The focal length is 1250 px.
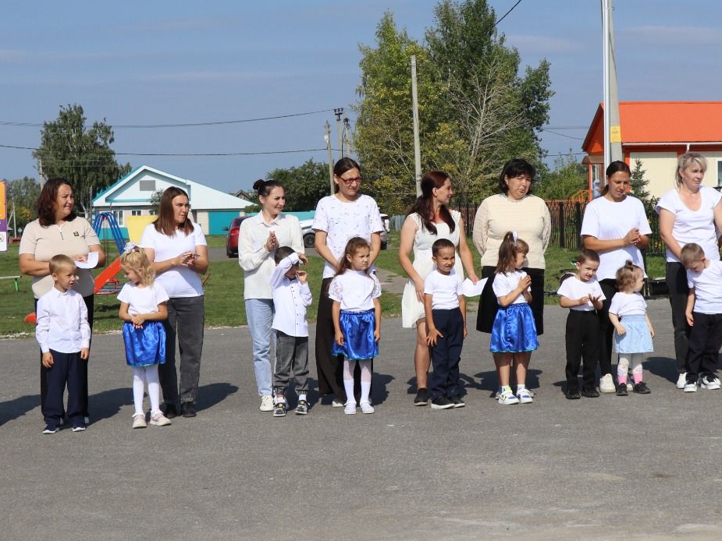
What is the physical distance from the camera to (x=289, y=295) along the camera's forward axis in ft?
32.8

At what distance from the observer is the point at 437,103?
68.3 meters

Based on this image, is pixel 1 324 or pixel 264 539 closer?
pixel 264 539

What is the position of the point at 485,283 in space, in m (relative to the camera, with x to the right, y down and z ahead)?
(1.03, 0.11, 10.26)

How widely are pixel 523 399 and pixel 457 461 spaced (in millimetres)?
2325

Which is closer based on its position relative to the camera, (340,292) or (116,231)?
(340,292)

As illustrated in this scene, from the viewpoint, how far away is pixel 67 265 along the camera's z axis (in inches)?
387

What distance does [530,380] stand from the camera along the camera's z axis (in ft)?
37.3

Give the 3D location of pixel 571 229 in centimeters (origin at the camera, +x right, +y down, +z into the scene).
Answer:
(677, -132, 3997)

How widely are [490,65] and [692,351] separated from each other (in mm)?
67301

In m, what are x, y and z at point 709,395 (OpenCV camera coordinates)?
(2.83, 1.02, 10.02)

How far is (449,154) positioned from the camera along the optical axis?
203 ft

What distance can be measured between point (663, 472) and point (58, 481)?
369cm

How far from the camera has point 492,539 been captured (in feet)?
19.6

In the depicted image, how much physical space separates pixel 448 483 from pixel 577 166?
71236 millimetres

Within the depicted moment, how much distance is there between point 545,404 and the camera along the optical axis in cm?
999

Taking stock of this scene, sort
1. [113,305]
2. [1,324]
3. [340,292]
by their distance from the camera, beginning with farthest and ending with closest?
[113,305], [1,324], [340,292]

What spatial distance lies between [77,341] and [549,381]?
4163mm

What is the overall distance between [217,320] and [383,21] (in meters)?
56.4

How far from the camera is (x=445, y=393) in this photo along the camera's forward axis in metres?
10.1

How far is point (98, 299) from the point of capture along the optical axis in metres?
26.5

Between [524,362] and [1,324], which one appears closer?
[524,362]

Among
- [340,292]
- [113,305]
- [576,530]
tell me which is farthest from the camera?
[113,305]
